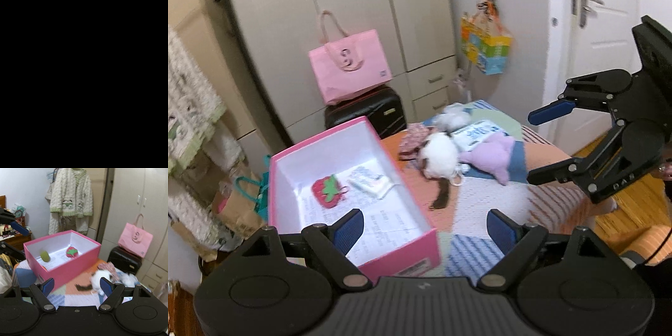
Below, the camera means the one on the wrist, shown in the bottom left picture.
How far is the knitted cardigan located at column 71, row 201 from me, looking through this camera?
99.3 cm
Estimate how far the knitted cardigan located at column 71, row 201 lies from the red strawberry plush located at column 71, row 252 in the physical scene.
76.7 cm
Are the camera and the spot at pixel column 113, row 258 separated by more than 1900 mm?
Nope
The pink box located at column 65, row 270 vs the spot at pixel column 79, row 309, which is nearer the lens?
The spot at pixel column 79, row 309
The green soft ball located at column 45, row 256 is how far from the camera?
42.7 cm
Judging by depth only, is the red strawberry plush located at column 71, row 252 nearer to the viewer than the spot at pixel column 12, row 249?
Nope
